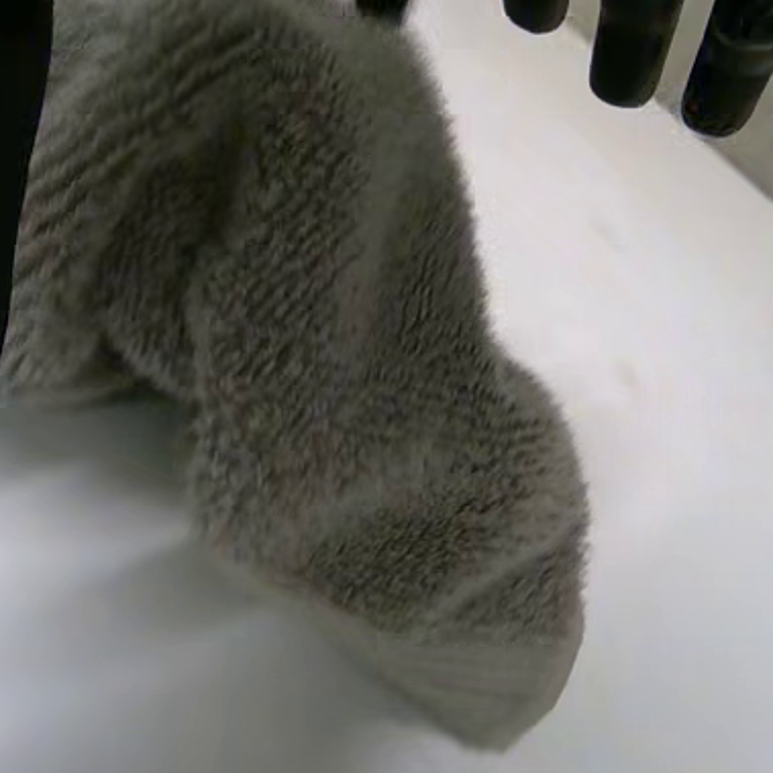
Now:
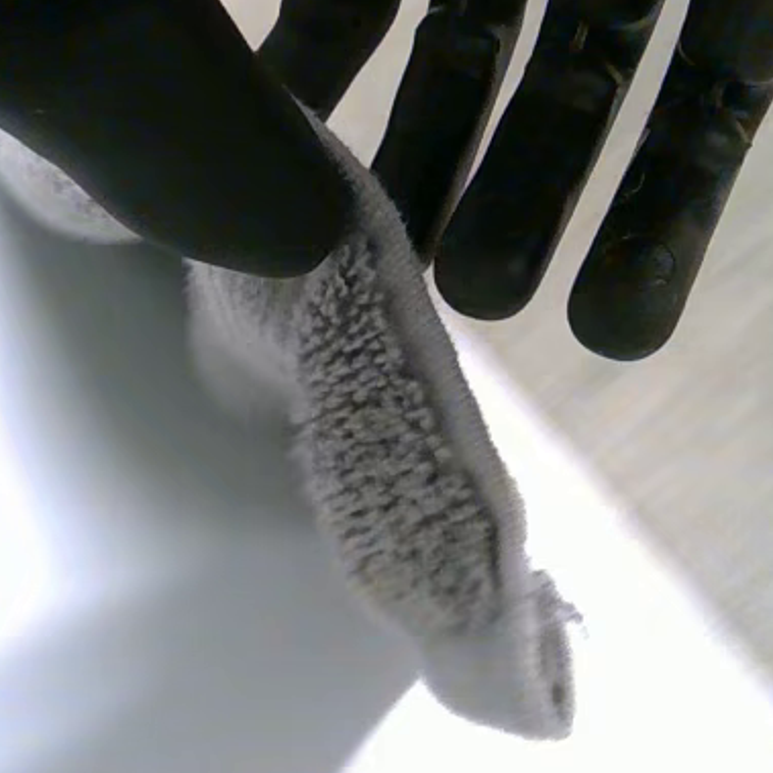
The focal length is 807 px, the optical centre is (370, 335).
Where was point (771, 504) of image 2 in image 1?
out of view
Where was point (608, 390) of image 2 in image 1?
out of view
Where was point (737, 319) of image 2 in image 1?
out of view
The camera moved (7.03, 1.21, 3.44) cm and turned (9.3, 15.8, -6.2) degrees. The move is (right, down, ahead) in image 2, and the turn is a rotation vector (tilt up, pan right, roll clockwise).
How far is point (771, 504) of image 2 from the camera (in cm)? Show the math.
Same point in image 1: out of view, so can't triangulate
Depth ≈ 54.6 cm
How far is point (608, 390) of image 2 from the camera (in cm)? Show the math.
Same point in image 1: out of view, so can't triangulate
Depth ≈ 60.1 cm
